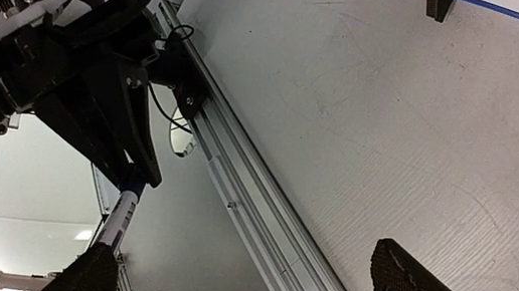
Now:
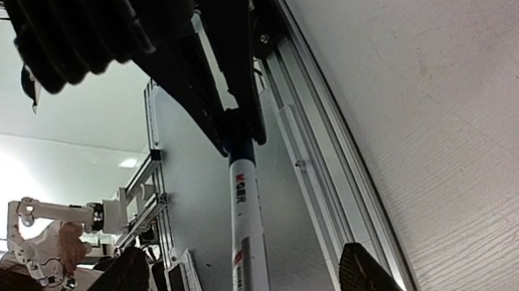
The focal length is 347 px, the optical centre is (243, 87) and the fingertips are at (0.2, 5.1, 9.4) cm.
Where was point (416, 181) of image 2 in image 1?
[329, 202]
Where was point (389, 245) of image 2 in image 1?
[317, 261]
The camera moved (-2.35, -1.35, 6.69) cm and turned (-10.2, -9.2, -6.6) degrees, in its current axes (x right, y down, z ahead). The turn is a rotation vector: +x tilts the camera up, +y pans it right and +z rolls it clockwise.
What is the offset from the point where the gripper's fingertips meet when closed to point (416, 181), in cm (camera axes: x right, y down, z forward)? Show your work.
Match in image 1: (329, 202)
Lens distortion: too large to triangulate
Estimated depth ~ 29.7 cm
Right of the camera ~ 16.6 cm
Down from the camera ~ 9.0 cm
Offset = (right, down, depth) - fingertips = (16.6, 9.0, 29.7) - (0.2, 5.1, 9.4) = (16.4, 3.9, 20.3) cm
Would closing now pinch that exact spot? no
